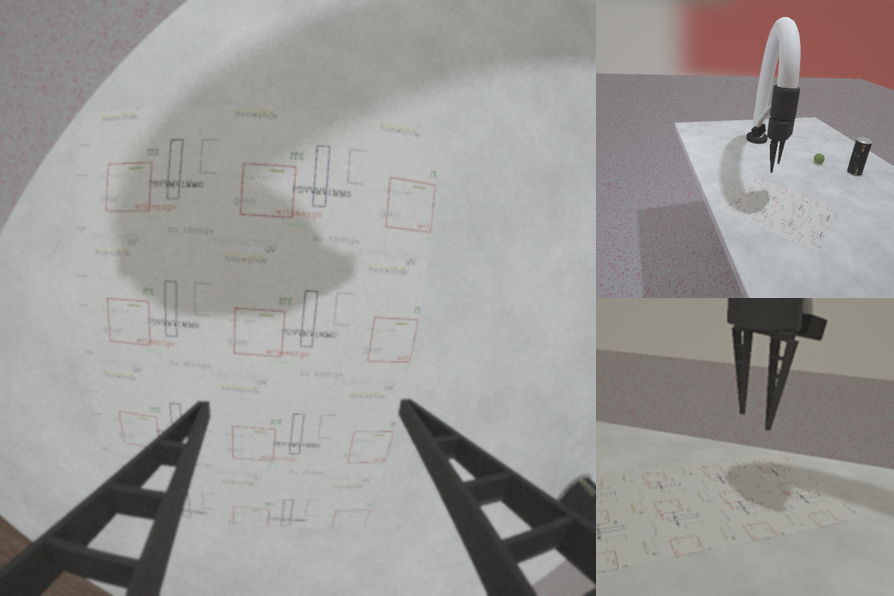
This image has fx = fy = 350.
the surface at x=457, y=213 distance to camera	18.8 cm
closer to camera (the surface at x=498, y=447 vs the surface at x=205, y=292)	the surface at x=205, y=292
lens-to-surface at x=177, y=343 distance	19.9 cm
